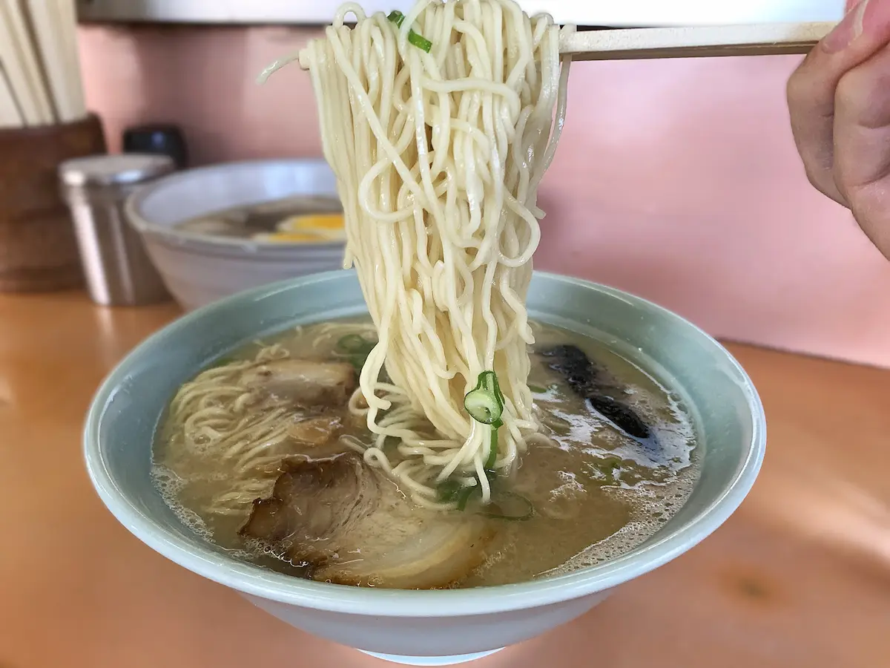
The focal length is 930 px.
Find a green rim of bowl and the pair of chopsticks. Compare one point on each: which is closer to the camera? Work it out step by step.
Green rim of bowl: at (399, 597), depth ≈ 25.9 cm
Pair of chopsticks: at (687, 40), depth ≈ 29.4 cm
Depths: 25.9 < 29.4
Closer: green rim of bowl
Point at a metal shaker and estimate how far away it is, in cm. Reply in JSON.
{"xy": [110, 226], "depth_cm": 55.1}
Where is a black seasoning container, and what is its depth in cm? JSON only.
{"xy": [157, 142], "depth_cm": 64.1}
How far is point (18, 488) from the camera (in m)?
0.409
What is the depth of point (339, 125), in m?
0.333
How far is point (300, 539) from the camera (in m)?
0.312
